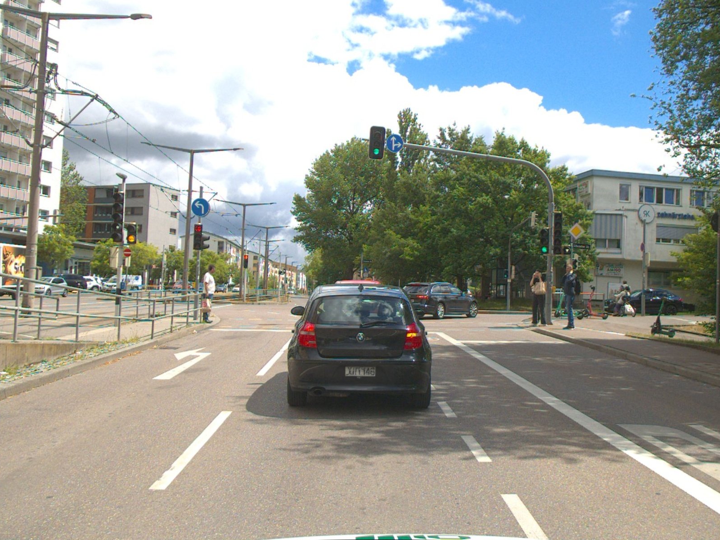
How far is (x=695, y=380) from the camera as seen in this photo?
11493 millimetres

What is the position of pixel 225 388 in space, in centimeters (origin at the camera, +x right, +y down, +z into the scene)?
(-182, 153, 989)

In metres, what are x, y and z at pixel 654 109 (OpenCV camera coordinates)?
(7.55, -3.93, 18.47)

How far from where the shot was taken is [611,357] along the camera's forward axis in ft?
48.6

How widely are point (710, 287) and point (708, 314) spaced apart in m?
1.08

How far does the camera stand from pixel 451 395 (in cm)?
958

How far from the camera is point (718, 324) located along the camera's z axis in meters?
16.4

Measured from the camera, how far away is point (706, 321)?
16703 mm

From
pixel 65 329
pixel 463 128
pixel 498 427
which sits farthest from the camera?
pixel 463 128

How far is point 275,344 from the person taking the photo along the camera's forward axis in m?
16.7

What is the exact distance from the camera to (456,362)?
1333 centimetres

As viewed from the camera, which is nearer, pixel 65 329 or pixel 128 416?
pixel 128 416

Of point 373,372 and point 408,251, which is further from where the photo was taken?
point 408,251

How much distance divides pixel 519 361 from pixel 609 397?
13.3 feet

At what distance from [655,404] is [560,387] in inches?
63.7

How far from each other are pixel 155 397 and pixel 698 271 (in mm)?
13913

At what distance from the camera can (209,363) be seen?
12689 millimetres

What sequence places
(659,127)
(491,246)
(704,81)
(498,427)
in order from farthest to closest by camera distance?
(491,246) → (659,127) → (704,81) → (498,427)

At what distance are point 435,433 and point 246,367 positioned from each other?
5688mm

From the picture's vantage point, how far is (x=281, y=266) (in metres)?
61.6

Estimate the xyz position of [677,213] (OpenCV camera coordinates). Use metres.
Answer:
(25.91, -4.39, 58.70)

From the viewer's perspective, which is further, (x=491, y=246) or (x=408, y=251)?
(x=408, y=251)

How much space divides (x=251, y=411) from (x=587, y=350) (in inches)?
398
